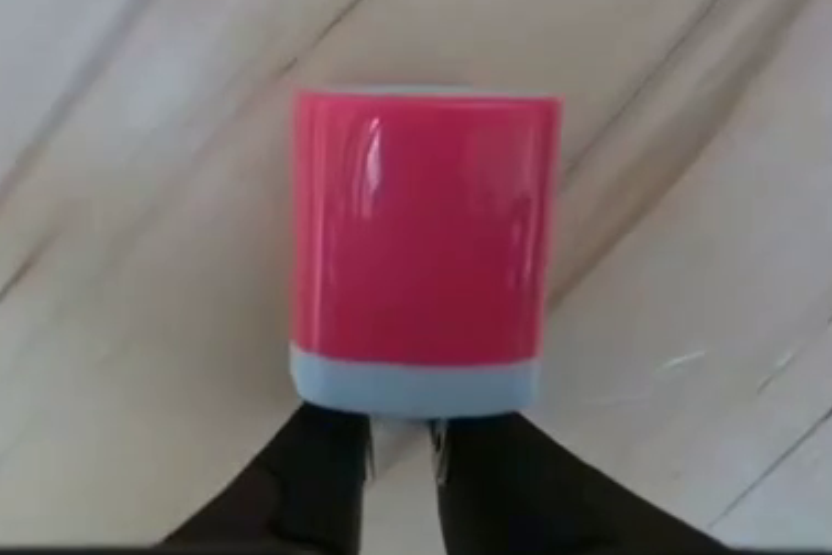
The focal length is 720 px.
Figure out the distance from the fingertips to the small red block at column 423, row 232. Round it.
I'd put it at 4 cm.
